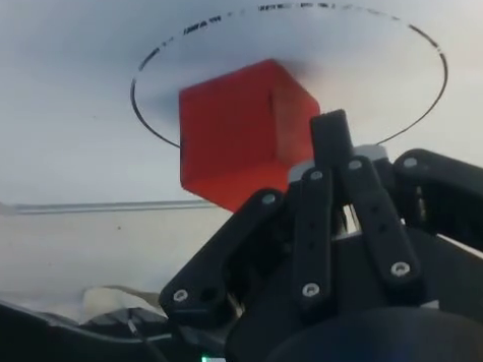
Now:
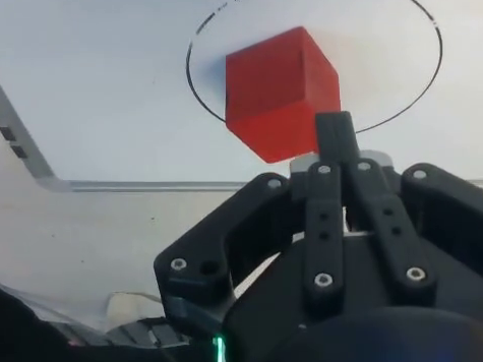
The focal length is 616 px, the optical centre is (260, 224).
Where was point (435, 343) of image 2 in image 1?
on the gripper
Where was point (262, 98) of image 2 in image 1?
[225, 153]
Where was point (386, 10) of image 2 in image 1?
[378, 38]
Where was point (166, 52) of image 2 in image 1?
[105, 88]
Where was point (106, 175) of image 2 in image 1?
[56, 199]
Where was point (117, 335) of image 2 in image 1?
[98, 317]
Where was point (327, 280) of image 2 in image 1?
moved
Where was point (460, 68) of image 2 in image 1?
[468, 91]
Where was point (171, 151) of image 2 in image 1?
[128, 176]
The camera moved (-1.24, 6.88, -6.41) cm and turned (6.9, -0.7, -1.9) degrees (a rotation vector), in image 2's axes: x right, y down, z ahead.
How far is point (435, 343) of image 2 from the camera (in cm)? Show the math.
Match in image 1: it moves with the camera, so can't triangulate
Depth by eye ≈ 11.2 cm
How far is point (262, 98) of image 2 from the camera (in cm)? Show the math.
Match in image 1: (225, 153)
Lens distortion: small
Corrected for the turn = (225, 153) rotated by (-6.9, 0.7, 1.9) degrees = (234, 227)
Disparity in y = 227 - 98 = 129 px
Pixels from centre = 227 - 224 = 3 px
Depth = (focal length × move down - pixels from centre × move ahead) / disparity = (616 × 6.88 - 3 × (-6.41)) / 129 = (4238.08 - (-19.23)) / 129 = 4257.31 / 129 = 33.0 cm
